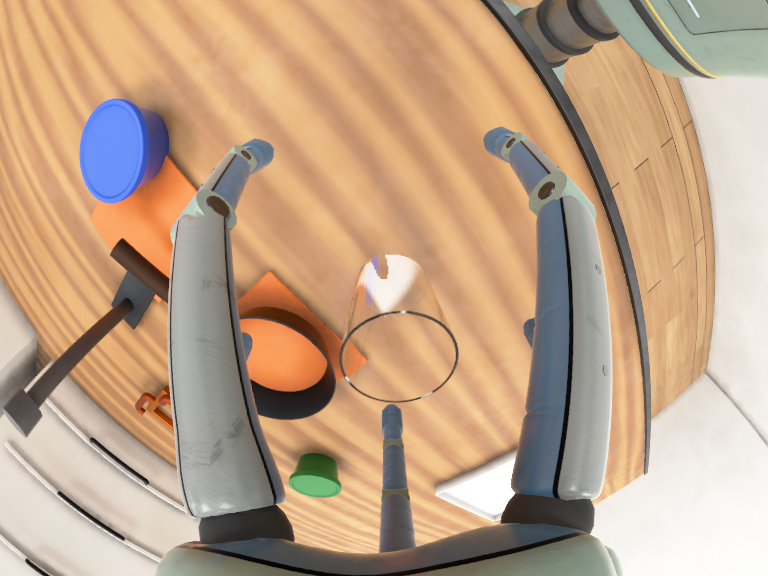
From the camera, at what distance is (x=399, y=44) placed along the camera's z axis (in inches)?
8.09

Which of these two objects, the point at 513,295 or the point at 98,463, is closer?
the point at 513,295

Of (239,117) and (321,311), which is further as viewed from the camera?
(321,311)

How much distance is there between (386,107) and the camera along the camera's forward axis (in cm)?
23.2

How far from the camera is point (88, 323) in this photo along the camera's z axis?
32.4cm

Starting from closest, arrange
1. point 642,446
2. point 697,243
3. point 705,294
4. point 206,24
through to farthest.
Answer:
point 206,24 → point 642,446 → point 697,243 → point 705,294

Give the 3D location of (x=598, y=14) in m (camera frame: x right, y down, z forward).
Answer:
(0.346, -0.441, 0.262)

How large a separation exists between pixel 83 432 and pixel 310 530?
606 mm

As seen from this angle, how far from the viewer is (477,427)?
0.416 metres

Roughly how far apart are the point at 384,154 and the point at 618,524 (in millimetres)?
3290

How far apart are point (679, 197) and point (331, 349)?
6.488 feet

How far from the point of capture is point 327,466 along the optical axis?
1.369 ft

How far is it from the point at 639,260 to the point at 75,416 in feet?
7.443

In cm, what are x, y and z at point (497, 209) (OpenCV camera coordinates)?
(10.9, -7.5, 27.4)

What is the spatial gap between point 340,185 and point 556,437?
26.1 cm

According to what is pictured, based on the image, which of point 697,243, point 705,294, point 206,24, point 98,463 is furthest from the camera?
point 705,294

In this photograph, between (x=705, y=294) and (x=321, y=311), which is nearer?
(x=321, y=311)

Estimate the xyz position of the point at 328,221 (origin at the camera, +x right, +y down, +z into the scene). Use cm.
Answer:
(-5.1, -6.2, 27.7)

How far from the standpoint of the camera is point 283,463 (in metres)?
0.455

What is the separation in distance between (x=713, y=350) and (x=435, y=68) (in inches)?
134.89

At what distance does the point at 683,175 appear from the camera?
1.044 meters

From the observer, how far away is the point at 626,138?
99.6 centimetres

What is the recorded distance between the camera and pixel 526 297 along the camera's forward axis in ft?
1.042
